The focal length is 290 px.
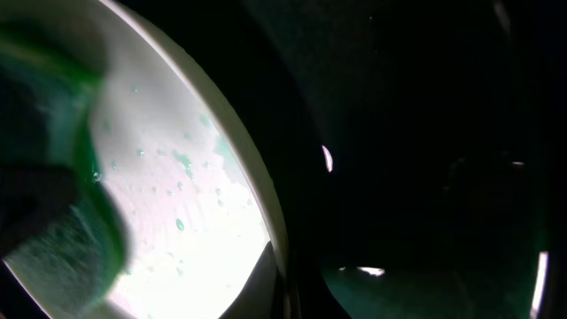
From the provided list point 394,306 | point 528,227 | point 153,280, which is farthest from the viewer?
point 153,280

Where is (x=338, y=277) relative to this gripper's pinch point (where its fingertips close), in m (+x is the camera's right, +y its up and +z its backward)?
(0.020, -0.005, -0.002)

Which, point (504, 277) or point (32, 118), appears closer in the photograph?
point (504, 277)

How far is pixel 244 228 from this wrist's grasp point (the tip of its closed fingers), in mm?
20

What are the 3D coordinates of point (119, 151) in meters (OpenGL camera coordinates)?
(-0.070, 0.003, -0.123)

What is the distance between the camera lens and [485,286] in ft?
0.251

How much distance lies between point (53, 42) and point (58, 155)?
45 millimetres

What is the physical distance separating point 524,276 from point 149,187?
13.0 cm

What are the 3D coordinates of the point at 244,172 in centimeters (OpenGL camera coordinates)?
(-1.1, -0.4, -9.2)

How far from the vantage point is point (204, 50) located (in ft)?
0.294

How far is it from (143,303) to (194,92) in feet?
0.413

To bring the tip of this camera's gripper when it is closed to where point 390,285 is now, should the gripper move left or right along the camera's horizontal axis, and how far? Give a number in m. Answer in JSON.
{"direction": "right", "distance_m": 0.035}

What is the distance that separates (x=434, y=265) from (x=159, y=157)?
10.3cm

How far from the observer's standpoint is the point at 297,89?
3.17 inches

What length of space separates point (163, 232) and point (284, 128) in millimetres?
81

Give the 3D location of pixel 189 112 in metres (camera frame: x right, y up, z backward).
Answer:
(-0.032, 0.016, -0.099)

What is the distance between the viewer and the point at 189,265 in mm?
130

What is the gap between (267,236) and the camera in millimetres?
103

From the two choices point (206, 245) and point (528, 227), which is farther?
point (206, 245)

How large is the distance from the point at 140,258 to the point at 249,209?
7.7cm

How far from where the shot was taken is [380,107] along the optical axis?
72 mm

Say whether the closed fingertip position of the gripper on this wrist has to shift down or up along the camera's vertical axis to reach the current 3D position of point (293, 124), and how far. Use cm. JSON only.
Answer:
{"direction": "up", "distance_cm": 4.5}

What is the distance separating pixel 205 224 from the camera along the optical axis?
4.57 inches

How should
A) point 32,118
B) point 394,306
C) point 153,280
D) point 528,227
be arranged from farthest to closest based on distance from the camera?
point 153,280 > point 32,118 > point 394,306 > point 528,227

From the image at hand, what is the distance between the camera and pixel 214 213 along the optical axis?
112 millimetres

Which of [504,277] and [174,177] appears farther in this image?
[174,177]

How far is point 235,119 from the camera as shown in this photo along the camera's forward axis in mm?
93
